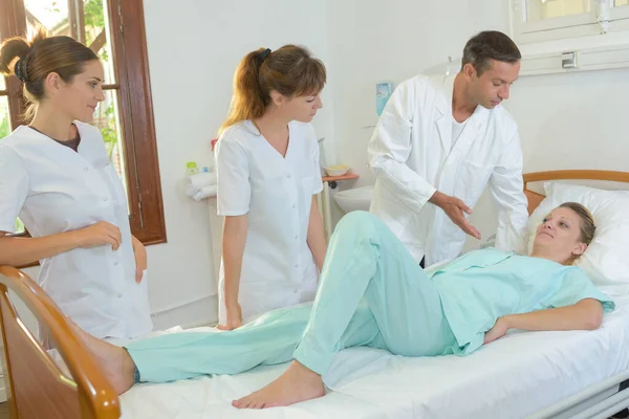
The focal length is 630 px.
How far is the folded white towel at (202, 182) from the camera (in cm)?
326.2
